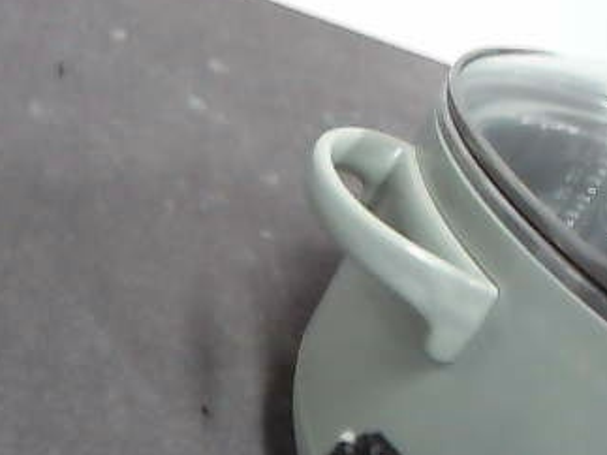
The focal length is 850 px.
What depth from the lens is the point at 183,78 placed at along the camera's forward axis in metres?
0.544

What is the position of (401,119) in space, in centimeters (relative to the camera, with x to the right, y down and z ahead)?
(7.2, -7.9, 62.9)

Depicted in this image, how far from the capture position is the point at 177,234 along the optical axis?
0.393 metres

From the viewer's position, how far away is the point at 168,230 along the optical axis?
15.51 inches

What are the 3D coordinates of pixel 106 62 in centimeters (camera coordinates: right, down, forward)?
(-11.5, -9.5, 51.8)

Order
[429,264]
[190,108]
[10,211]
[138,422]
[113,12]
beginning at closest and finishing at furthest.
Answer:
[429,264] → [138,422] → [10,211] → [190,108] → [113,12]

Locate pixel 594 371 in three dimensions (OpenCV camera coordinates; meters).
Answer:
(0.064, 0.031, 0.181)

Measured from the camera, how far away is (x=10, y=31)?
50.8cm

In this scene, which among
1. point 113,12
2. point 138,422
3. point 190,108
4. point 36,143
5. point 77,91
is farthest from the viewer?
point 113,12

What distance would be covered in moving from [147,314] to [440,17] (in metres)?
0.545

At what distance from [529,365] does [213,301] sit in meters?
0.191

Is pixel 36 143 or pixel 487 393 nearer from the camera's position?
pixel 487 393

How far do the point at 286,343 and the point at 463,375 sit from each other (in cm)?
15.6

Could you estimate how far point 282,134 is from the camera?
0.528 meters

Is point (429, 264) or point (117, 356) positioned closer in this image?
point (429, 264)

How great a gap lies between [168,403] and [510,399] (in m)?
0.145

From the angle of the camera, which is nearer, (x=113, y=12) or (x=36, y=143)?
(x=36, y=143)

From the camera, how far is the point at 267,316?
1.201ft

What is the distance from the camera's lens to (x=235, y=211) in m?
0.431

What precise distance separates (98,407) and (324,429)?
0.275ft

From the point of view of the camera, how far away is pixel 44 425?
27.5 cm

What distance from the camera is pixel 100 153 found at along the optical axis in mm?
429

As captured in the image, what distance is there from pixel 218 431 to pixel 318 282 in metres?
0.119
